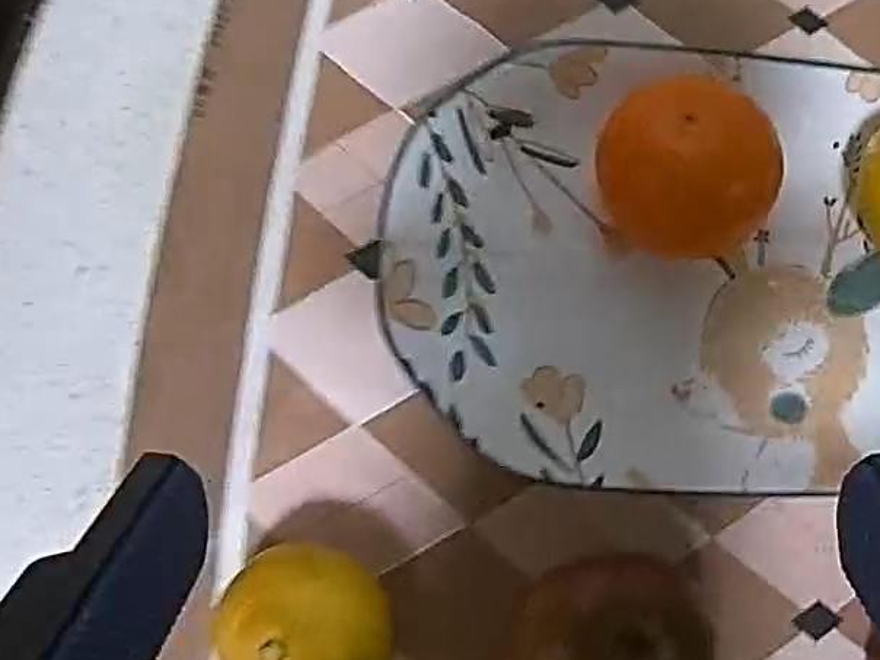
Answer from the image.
**Question:** Left or right: which way does the apple travel to reach the oval plate at (x=469, y=376) in this shot?
**Answer:** left

**Question:** is a 6 in opening between the fingers wide enough for the orange fruit at (x=688, y=165)?
**Answer:** yep

**Question:** Against the apple, is the yellow citrus positioned right or left in this shot?
**Answer:** left

**Question:** The yellow citrus doesn't move. Which direction in the frame, up or down, does the oval plate at (x=469, y=376) have to travel to reach it?
**Answer:** down

**Question:** In this image, would the orange fruit at (x=688, y=165) be right or left of the oval plate at (x=469, y=376)?
**Answer:** right

**Question:** Which direction in the image, down or up, should the orange fruit at (x=688, y=165) be moved toward the oval plate at (x=469, y=376)?
**Answer:** down

**Question:** For moving the apple to the oval plate at (x=469, y=376), state the direction in the image: up or down.
**Answer:** up

